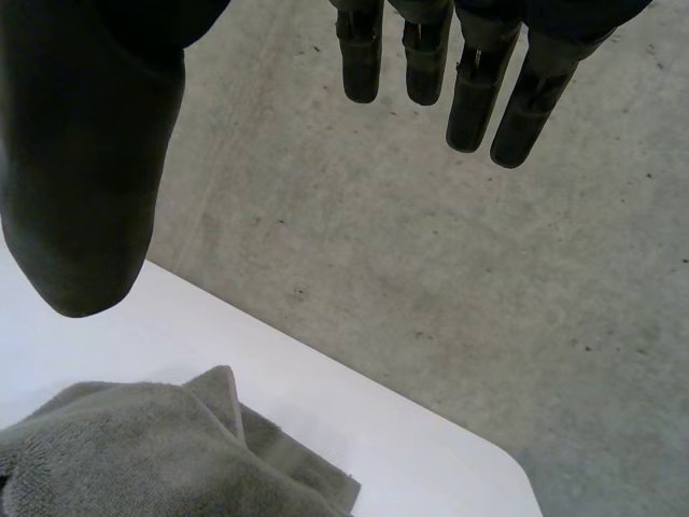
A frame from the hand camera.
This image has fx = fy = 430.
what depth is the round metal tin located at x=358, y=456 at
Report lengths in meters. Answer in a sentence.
This photo doesn't show any round metal tin.
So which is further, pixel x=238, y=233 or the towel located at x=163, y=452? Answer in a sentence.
For pixel x=238, y=233 versus the towel located at x=163, y=452, the deeper object is pixel x=238, y=233.
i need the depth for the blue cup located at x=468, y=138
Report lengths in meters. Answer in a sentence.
This image doesn't seem to have a blue cup in it.
